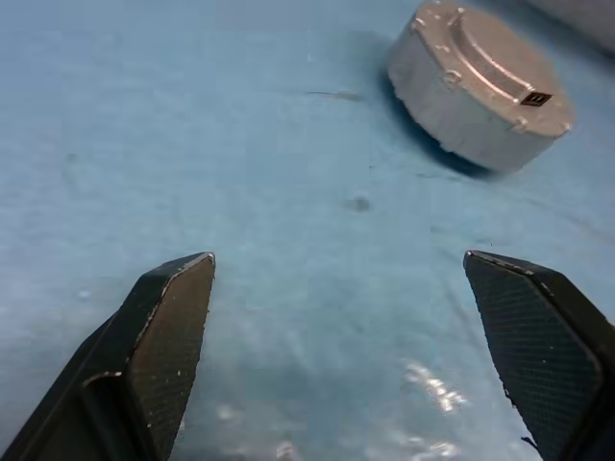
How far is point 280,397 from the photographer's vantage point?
103mm

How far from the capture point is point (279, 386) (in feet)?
0.342

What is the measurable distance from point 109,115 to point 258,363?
0.101m

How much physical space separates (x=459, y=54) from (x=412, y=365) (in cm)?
14.3

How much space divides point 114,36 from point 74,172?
0.250 ft

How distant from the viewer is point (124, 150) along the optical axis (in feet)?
0.420

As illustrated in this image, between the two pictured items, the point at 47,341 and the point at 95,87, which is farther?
the point at 95,87

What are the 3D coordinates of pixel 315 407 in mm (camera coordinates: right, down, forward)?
(2, 49, 105)

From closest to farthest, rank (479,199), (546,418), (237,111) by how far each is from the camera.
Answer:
(546,418)
(237,111)
(479,199)

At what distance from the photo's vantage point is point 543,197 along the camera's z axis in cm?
21.2

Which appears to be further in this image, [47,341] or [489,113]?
[489,113]

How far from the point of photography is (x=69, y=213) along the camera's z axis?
109mm

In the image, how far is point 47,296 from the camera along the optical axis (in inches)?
3.76

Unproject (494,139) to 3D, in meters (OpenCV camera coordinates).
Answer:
(0.086, -0.043, 0.174)

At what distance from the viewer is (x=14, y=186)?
108 mm

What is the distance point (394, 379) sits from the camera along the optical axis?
11.9 centimetres

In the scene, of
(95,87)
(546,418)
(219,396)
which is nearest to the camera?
(546,418)

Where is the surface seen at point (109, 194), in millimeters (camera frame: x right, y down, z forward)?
(-62, -12, 117)

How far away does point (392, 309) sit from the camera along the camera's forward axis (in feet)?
0.434

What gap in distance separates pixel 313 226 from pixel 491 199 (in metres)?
0.105

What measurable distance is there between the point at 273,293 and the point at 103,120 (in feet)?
0.280

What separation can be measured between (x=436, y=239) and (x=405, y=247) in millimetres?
18

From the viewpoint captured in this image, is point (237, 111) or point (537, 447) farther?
point (237, 111)
